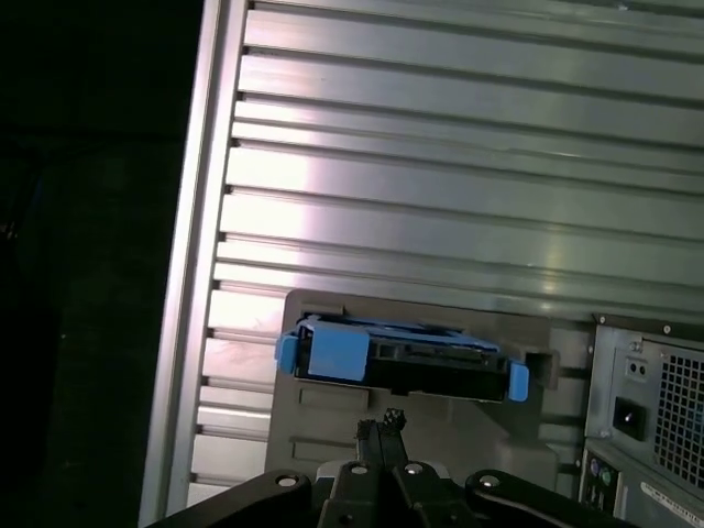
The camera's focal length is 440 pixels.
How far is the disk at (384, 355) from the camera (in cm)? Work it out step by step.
Physical span: about 11.3 cm
Opposite edges: (278, 344), (527, 372)
Span in the image = sqrt((527 - 278)^2 + (372 - 344)^2) = 251 px
Depth = focal length * physical span / span in the image = 440 * 11.3 / 251 = 19.8 cm
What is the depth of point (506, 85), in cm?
36.5
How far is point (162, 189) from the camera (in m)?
1.15
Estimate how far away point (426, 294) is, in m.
0.36
